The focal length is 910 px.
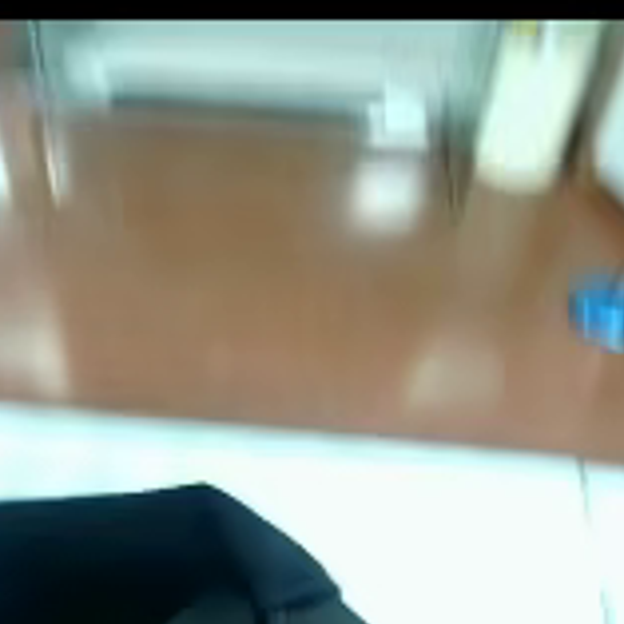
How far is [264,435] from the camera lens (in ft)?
3.01

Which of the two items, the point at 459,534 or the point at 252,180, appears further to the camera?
the point at 252,180

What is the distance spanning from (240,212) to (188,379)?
319 millimetres

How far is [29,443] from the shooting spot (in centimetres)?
88.5

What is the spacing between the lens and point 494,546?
0.83m

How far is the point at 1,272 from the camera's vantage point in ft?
3.56

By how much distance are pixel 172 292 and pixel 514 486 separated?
1.489 feet

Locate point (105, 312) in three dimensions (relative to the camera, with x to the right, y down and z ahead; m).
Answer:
(-0.239, 0.000, 1.045)

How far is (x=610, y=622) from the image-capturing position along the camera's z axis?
0.78 metres

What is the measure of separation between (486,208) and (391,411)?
16.42 inches

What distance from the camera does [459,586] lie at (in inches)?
31.20

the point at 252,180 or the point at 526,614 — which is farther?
the point at 252,180

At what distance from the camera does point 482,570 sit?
807 mm

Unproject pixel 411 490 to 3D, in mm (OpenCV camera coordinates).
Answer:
(96, 172, 870)

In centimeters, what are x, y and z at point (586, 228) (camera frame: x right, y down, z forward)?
(35.9, -10.8, 123.9)

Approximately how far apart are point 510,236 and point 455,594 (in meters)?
0.56

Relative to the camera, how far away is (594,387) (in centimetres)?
100.7

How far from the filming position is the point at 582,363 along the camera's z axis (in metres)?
1.04

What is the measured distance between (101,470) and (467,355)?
0.43 meters

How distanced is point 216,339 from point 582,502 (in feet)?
1.38
